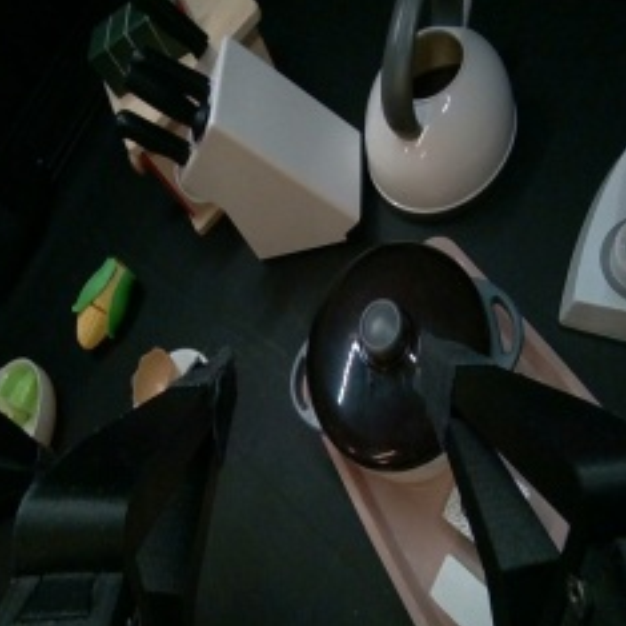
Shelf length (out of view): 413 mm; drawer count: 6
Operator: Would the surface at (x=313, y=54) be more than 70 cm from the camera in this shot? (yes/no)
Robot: No
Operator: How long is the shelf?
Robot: 413 mm
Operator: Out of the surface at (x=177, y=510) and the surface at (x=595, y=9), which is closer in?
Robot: The surface at (x=177, y=510)
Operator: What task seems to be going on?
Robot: Handling kitchen items with a gripper
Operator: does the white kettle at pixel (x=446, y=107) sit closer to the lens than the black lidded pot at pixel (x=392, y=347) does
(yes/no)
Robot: No
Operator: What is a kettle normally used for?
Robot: It is used for boiling water.
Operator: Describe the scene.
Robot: Kitchen items are spread over a dark surface, seen from above between two black gripper jaws. A pot with a dark glossy lid sits on a pink tray, with a pale kettle and a white knife block behind it. A toy ear of corn and a few other small items lie to the left.
